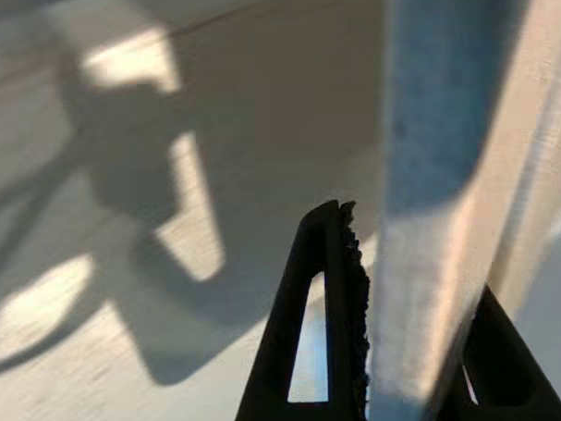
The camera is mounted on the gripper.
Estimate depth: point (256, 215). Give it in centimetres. 24.5 centimetres
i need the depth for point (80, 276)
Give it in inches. 8.4 inches
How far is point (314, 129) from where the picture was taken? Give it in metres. 0.235 metres
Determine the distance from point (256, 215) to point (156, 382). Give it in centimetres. 9.6 centimetres
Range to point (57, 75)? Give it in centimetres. 17.1 centimetres
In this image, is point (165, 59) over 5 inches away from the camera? yep
